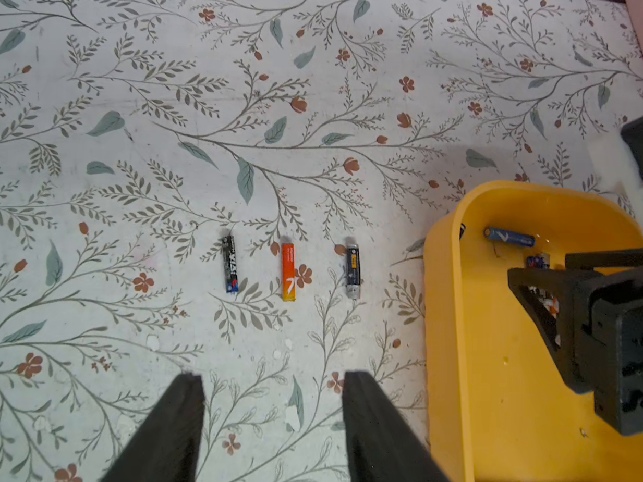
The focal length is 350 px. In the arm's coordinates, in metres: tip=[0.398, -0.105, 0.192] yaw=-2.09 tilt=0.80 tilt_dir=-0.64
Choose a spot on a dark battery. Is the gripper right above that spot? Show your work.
Dark battery: pixel (228, 240)
Spot straight below the gripper: (253, 344)
Gap right in the image ~ -0.022 m
Gap up in the image ~ 0.071 m
Image right, in the arm's axes = (cos(yaw), sin(yaw)) = (cos(-2.09), sin(-2.09)) = (-0.496, -0.868)
Image up, in the arm's axes = (-sin(yaw), cos(yaw)) = (0.868, -0.496)
Move = gap right * image right + gap up * image up = -0.022 * (-0.496, -0.868) + 0.071 * (0.868, -0.496) = (0.073, -0.016) m
Target = tip + move = (0.398, -0.105) + (0.073, -0.016) = (0.471, -0.121) m
Length of the move = sqrt(0.073**2 + (-0.016)**2) = 0.075 m
Lined up (within 0.02 m)? 0.075 >= 0.02, so no
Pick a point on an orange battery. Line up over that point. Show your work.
Orange battery: pixel (287, 246)
Spot straight below the gripper: (253, 344)
Gap right in the image ~ 0.024 m
Gap up in the image ~ 0.068 m
Image right, in the arm's axes = (cos(yaw), sin(yaw)) = (cos(-2.09), sin(-2.09)) = (-0.496, -0.868)
Image up, in the arm's axes = (-sin(yaw), cos(yaw)) = (0.868, -0.496)
Move = gap right * image right + gap up * image up = 0.024 * (-0.496, -0.868) + 0.068 * (0.868, -0.496) = (0.047, -0.055) m
Target = tip + move = (0.398, -0.105) + (0.047, -0.055) = (0.445, -0.160) m
Length of the move = sqrt(0.047**2 + (-0.055)**2) = 0.072 m
Lined up before moving (within 0.02 m)? 0.072 >= 0.02, so no
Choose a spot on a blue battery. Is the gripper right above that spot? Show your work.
Blue battery: pixel (495, 233)
Spot straight below the gripper: (253, 344)
Gap right in the image ~ 0.208 m
Gap up in the image ~ 0.082 m
Image right, in the arm's axes = (cos(yaw), sin(yaw)) = (cos(-2.09), sin(-2.09)) = (-0.496, -0.868)
Image up, in the arm's axes = (-sin(yaw), cos(yaw)) = (0.868, -0.496)
Move = gap right * image right + gap up * image up = 0.208 * (-0.496, -0.868) + 0.082 * (0.868, -0.496) = (-0.032, -0.221) m
Target = tip + move = (0.398, -0.105) + (-0.032, -0.221) = (0.366, -0.326) m
Length of the move = sqrt((-0.032)**2 + (-0.221)**2) = 0.223 m
Lined up (within 0.02 m)? 0.223 >= 0.02, so no
